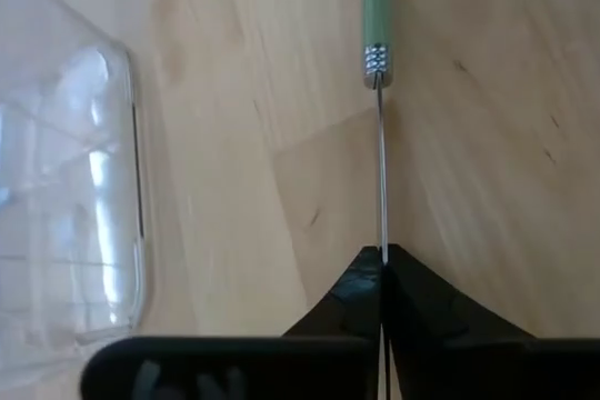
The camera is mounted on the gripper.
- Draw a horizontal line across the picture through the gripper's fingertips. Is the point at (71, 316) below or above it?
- below
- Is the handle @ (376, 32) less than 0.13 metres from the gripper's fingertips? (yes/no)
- yes
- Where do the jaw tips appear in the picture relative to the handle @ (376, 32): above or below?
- below
